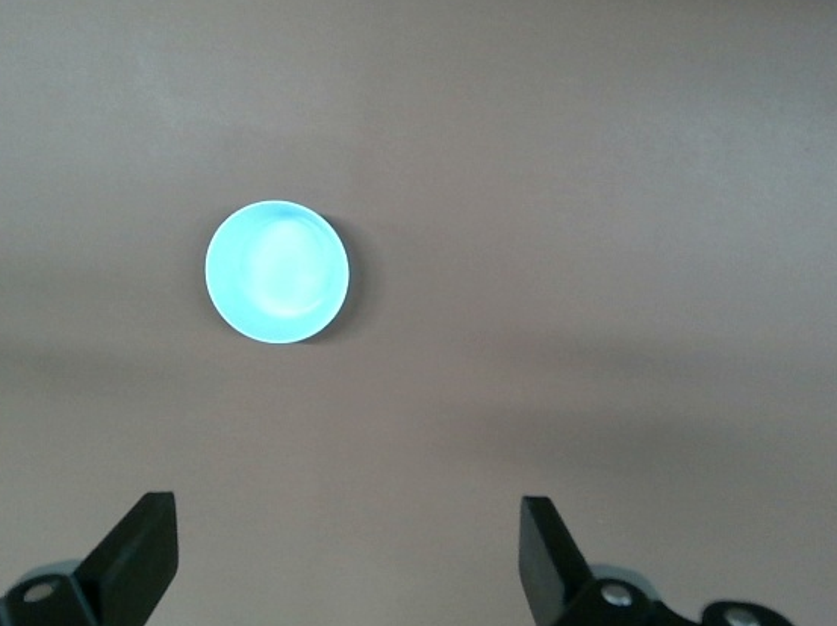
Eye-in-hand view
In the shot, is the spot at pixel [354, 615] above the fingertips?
No.
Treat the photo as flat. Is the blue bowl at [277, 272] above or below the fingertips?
Above.
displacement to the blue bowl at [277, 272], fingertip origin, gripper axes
89 millimeters left, 39 millimeters up, 370 millimeters forward.
